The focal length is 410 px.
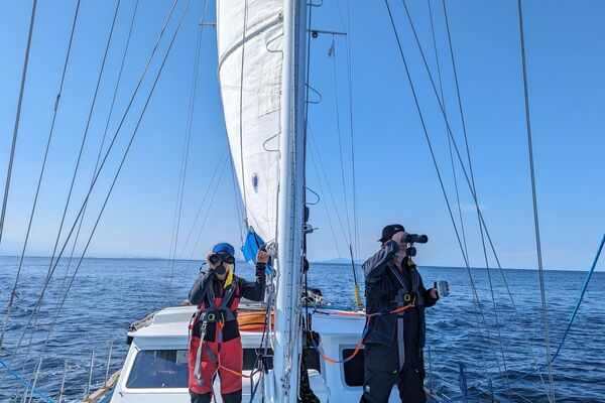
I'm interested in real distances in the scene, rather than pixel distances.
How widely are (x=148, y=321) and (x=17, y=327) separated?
45.0 ft

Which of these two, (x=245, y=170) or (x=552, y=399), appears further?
(x=245, y=170)

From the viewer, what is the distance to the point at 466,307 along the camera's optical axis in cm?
2525

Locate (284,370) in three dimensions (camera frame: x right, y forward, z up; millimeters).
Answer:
(-120, 2762, -1151)

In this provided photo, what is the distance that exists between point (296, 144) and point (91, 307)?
72.9 ft

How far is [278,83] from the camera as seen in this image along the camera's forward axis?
3820 mm

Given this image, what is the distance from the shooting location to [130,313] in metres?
19.6

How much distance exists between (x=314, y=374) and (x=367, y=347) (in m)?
0.97

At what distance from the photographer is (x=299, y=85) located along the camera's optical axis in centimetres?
308

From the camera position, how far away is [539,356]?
43.4ft

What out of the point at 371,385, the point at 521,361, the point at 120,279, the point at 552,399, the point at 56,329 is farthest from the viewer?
the point at 120,279

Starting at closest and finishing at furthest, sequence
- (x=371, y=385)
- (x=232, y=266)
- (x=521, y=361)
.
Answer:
(x=371, y=385) < (x=232, y=266) < (x=521, y=361)

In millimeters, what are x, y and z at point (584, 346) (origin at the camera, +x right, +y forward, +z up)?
(10821, 15555, -5556)

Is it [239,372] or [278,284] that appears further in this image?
[239,372]

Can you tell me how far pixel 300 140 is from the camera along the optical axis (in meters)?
2.98

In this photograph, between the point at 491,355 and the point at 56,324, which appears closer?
the point at 491,355

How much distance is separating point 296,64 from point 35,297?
28633mm

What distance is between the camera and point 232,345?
379 cm

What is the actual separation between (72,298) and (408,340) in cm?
2644

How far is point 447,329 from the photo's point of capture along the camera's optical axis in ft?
56.1

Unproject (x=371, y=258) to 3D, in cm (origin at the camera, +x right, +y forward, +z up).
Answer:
(59, 347, -49)

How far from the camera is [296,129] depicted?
298 cm

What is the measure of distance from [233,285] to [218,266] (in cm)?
25
